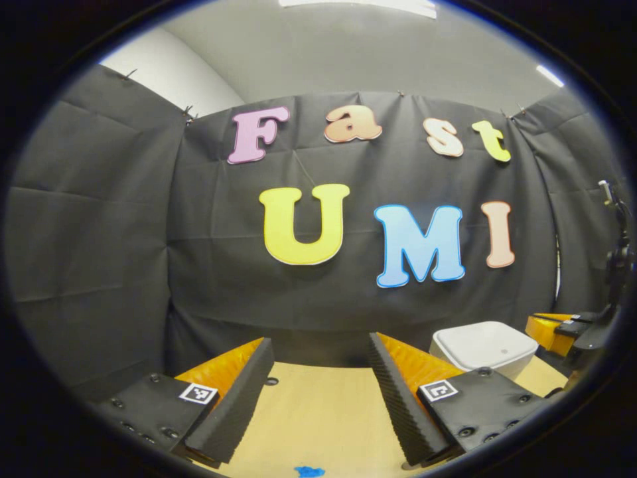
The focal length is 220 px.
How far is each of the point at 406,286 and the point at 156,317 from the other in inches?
46.82

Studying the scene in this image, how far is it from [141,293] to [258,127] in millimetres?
1092

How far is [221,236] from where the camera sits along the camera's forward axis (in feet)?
2.896

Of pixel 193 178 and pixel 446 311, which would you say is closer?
pixel 446 311

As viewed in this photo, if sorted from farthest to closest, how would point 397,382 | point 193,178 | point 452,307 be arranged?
point 193,178
point 452,307
point 397,382

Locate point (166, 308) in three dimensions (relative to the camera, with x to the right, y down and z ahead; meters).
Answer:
(-0.795, 0.410, 0.852)

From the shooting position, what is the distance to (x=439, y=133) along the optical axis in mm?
743

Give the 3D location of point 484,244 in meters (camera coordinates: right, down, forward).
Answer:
(0.701, 0.024, 0.696)

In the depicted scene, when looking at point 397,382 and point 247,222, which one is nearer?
point 397,382

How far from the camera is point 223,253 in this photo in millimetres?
873

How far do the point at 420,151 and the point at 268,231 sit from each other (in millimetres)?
771

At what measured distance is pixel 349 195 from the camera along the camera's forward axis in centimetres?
82.4

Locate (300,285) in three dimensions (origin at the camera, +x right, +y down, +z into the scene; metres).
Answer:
(-0.072, 0.208, 0.822)

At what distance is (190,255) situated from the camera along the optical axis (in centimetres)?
89.3

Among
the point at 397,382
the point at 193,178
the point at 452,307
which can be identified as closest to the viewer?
the point at 397,382

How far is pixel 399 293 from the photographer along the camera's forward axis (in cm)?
77.4

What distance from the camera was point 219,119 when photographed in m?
0.944

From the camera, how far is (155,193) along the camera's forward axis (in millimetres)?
851

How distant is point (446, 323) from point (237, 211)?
107.8 cm

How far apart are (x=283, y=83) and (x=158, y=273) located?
214.1 cm

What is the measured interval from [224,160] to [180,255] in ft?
1.906

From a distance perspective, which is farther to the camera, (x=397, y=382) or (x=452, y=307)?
(x=452, y=307)

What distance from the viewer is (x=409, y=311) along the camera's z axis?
763 millimetres
